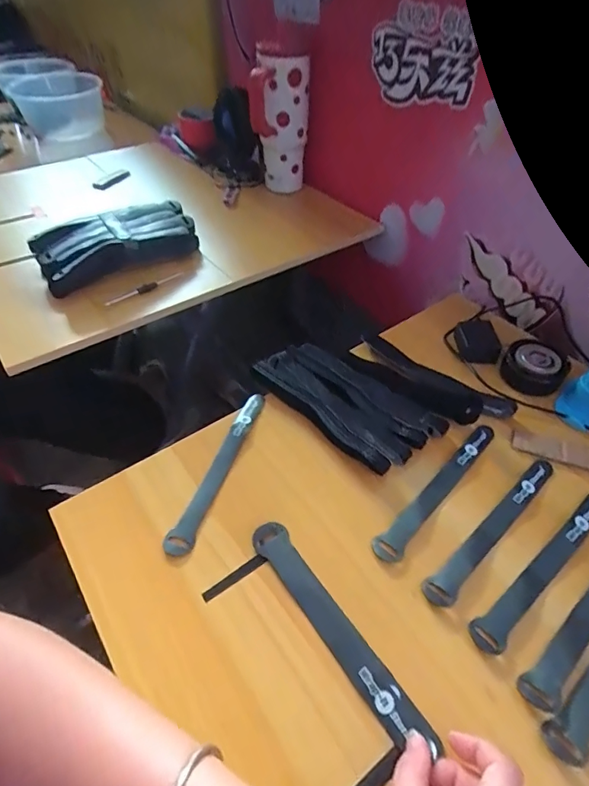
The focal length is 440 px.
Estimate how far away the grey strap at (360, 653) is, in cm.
34.2
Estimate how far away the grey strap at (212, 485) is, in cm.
43.7
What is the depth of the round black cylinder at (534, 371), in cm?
54.6
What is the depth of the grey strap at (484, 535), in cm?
40.8
